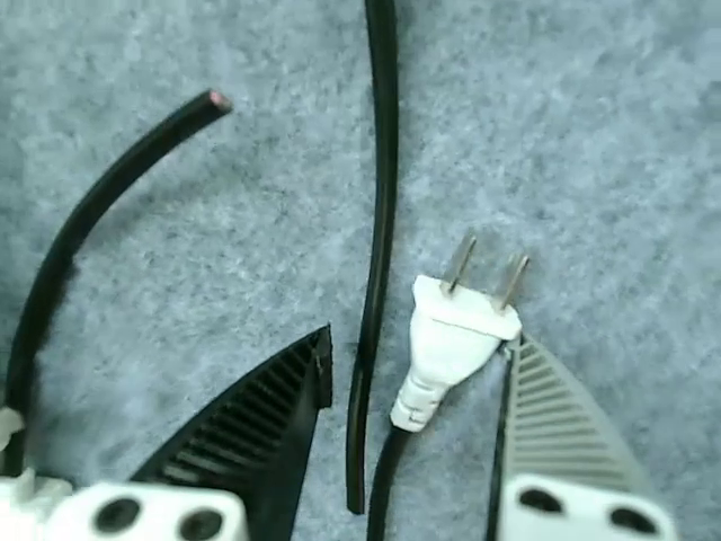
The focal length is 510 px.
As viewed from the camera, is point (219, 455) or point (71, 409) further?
point (71, 409)

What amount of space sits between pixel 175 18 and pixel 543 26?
0.070 m

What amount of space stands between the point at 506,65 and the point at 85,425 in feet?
0.449

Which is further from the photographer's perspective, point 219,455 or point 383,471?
point 383,471

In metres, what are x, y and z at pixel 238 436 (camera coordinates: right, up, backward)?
(-0.022, -0.030, -0.092)

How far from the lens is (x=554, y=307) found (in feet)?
0.395

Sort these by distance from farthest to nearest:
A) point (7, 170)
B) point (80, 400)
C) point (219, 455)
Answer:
1. point (80, 400)
2. point (7, 170)
3. point (219, 455)

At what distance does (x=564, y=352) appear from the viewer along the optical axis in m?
0.125

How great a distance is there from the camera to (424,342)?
0.115 metres

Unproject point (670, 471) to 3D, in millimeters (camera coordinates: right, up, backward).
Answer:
(86, -55, -141)

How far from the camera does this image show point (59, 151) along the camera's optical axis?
108 millimetres

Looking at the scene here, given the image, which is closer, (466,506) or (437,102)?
(437,102)

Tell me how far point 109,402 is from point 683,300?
0.145 metres

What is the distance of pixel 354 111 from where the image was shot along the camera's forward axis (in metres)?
0.103

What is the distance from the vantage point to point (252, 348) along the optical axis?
0.127 metres

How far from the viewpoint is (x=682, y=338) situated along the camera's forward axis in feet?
0.404

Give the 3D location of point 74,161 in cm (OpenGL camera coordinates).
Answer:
(-6.1, 2.3, -10.9)

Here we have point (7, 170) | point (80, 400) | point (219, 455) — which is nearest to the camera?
point (219, 455)

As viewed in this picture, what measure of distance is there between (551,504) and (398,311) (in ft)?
0.184

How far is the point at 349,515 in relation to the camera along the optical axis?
0.150 metres

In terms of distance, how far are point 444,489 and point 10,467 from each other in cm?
11.6

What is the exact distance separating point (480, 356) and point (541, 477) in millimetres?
40

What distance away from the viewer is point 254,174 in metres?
0.109
